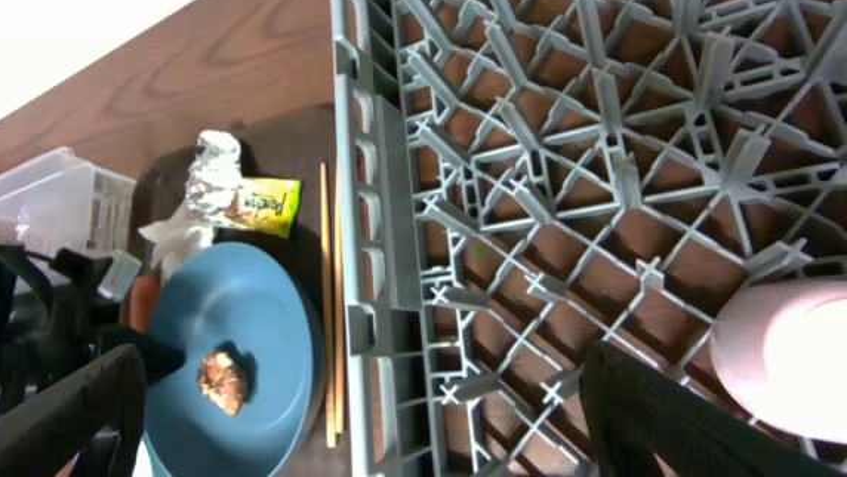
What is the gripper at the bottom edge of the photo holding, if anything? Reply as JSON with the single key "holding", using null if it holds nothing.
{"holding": null}
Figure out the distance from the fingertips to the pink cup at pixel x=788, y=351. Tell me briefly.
Distance is 17.6 cm.
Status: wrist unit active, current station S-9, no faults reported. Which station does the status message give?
The status message gives station S-9.
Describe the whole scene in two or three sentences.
A grey dish rack with a lattice base and upright prongs fills the right side of a brown wooden surface, with a pale pink rounded item in it. To the left are a blue plate with a small brown morsel on it, a pair of wooden sticks, a yellow-green packet, a crumpled foil wrapper and a clear plastic container. Black mechanical parts are visible at the left edge, and two dark gripper jaws show along the bottom.
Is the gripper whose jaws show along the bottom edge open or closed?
The gripper is open, with its jaws spread wide apart.
